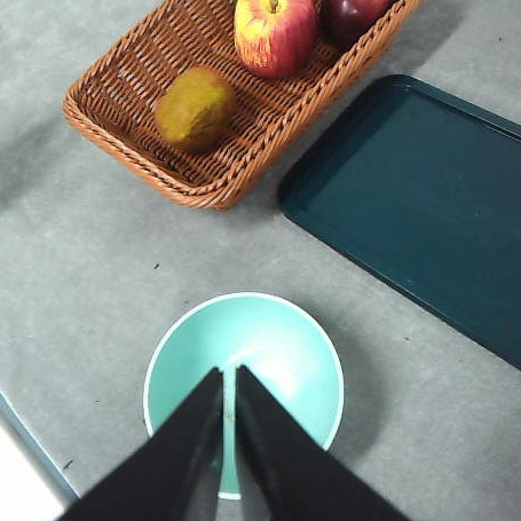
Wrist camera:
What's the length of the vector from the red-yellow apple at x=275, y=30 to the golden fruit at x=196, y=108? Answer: 8.7 cm
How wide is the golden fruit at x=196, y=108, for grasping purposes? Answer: 5.7 cm
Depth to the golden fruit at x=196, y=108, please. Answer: 40.8 cm
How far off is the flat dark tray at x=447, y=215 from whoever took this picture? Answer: 37.8 cm
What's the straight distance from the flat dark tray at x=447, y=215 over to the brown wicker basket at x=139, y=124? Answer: 28.0 cm
